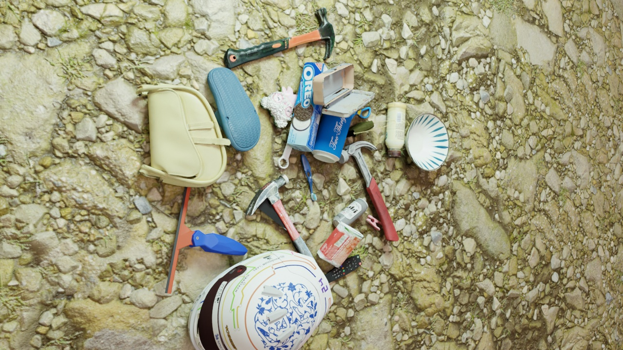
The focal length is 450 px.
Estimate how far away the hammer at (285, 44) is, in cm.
115.5
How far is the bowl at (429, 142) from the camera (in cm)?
137.9
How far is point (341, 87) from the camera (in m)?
1.11
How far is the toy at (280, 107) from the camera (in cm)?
114.8
